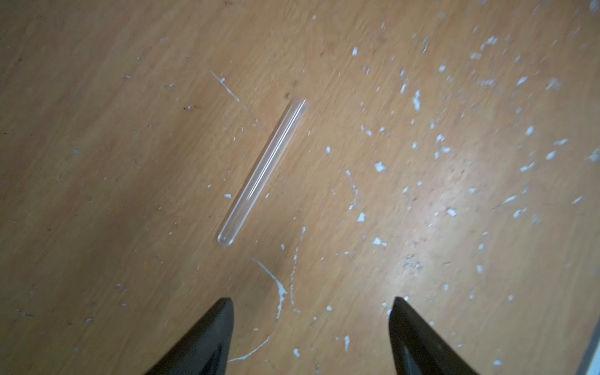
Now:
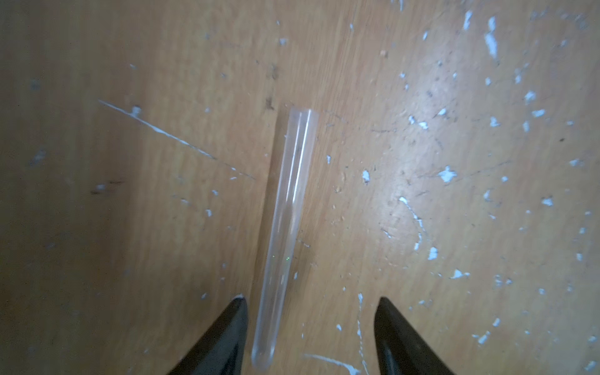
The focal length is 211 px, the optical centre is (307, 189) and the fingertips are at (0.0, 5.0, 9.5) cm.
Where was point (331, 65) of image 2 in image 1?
[324, 87]
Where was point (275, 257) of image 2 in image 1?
[259, 178]
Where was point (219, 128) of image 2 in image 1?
[257, 99]
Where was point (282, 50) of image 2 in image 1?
[302, 74]
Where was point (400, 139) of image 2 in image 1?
[353, 136]
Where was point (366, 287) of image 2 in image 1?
[310, 223]
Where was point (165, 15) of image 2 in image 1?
[254, 47]
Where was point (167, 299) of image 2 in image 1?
[189, 179]
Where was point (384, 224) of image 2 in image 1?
[332, 184]
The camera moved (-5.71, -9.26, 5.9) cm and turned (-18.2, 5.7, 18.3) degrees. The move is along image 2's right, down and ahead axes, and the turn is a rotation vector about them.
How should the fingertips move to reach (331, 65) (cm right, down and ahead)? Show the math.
In image 1: (324, 87)
Lens distortion: small
Corrected for the turn = (324, 87) rotated by (18.2, -5.7, -18.3) degrees = (251, -11)
Disparity in x = 251 − 331 = -80 px
Pixels from centre = 251 − 307 = -56 px
Depth = (focal length × move right − pixels from centre × move ahead) / disparity = (211 × (-5.71) − (-56) × 5.9) / (-80) = (-1204.81 − (-330.4)) / (-80) = -874.41 / (-80) = 10.9 cm
Right of the camera ≈ 1.3 cm
Down from the camera ≈ -6.0 cm
Offset = (right, down, depth) − fingertips = (1.3, -6.0, 10.9) − (0.0, 5.0, 9.5) = (1.3, -11.0, 1.4) cm
If I closed now, would that point be between the fingertips? no
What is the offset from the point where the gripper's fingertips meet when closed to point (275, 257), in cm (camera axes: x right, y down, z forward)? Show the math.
In image 1: (259, 178)
Lens distortion: small
Corrected for the turn = (259, 178) rotated by (18.2, -5.7, -18.3) degrees = (221, 128)
Disparity in y = 128 − 257 = -129 px
Pixels from centre = 128 − 189 = -61 px
Depth = (focal length × move down − pixels from centre × move ahead) / disparity = (211 × (-9.26) − (-61) × 5.9) / (-129) = (-1953.86 − (-359.9)) / (-129) = -1593.96 / (-129) = 12.4 cm
Right of the camera ≈ -1.8 cm
Down from the camera ≈ 3.7 cm
Offset = (right, down, depth) − fingertips = (-1.8, 3.7, 12.4) − (0.0, 5.0, 9.5) = (-1.8, -1.3, 2.9) cm
If I closed now, would that point be between the fingertips? no
